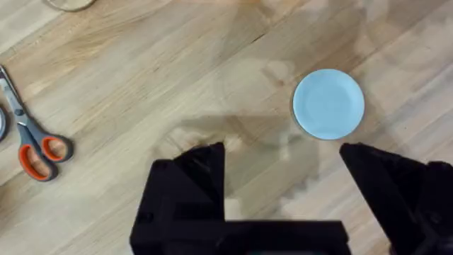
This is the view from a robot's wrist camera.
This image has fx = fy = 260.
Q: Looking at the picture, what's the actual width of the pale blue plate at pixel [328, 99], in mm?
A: about 114 mm
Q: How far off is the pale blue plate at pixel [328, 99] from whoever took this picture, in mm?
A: about 420 mm
